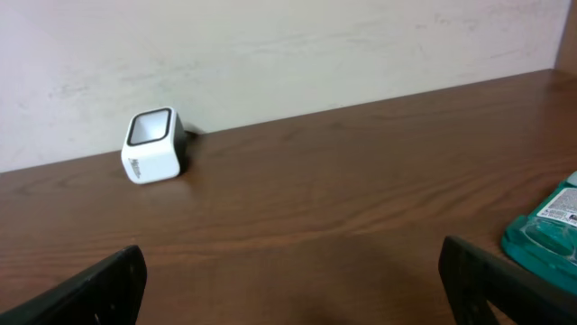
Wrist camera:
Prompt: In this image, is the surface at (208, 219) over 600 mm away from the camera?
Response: no

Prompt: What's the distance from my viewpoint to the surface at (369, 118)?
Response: 549 mm

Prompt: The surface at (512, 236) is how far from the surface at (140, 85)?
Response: 624 mm

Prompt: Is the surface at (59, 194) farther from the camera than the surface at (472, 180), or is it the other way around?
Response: the surface at (59, 194)

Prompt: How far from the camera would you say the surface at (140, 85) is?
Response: 577 mm

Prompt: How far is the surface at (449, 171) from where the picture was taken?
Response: 379 mm

